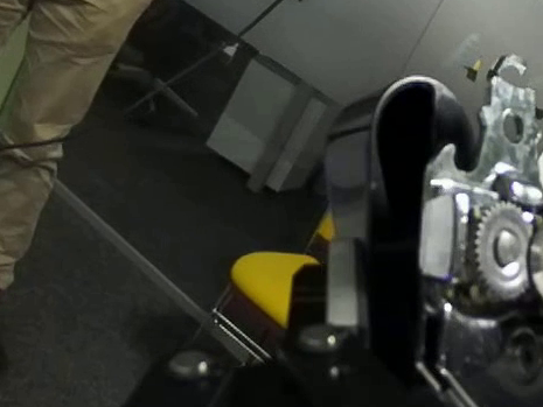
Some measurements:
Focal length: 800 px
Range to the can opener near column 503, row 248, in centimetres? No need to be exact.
Approximately 16 centimetres.
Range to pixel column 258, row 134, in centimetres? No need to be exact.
Approximately 445 centimetres.
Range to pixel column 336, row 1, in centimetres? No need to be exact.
Approximately 256 centimetres.
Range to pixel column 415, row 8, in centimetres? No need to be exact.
Approximately 238 centimetres.
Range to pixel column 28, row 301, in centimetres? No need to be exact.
Approximately 235 centimetres.
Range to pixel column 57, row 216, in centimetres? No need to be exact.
Approximately 292 centimetres.
